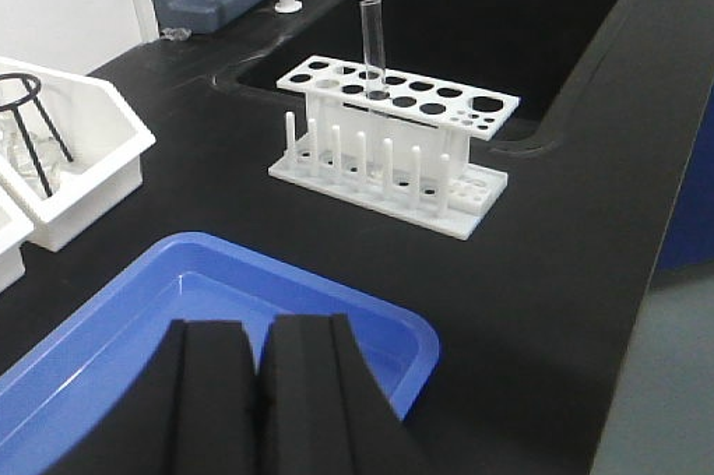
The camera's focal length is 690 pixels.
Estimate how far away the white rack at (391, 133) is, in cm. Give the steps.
Real span ≈ 13.8 cm
Edge pixels: (374, 210), (405, 73)
Span in pixels = √((405 − 374)² + (210 − 73)²) = 140 px
Distance from the camera = focal length × real span ÷ span in pixels = 690 × 13.8 ÷ 140 = 68.0 cm
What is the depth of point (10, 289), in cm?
62.4
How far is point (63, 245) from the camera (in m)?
0.67
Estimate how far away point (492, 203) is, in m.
0.65
